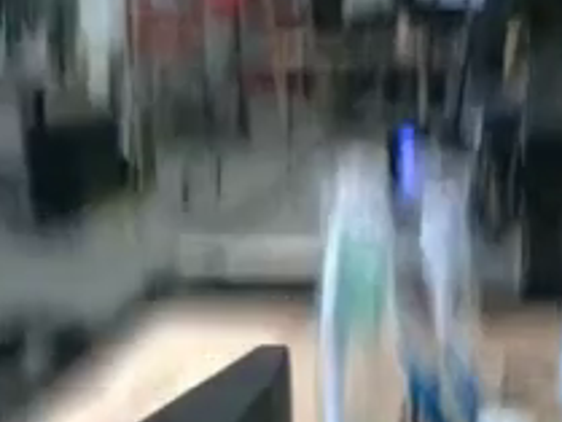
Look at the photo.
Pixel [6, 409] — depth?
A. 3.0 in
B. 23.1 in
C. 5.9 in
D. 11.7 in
B. 23.1 in
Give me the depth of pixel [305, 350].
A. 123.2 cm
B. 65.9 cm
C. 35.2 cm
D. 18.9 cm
B. 65.9 cm
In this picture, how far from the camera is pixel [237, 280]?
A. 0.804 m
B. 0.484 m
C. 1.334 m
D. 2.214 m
A. 0.804 m
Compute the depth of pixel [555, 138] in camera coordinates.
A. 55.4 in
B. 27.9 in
B. 27.9 in
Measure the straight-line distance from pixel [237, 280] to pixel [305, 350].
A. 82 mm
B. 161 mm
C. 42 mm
B. 161 mm
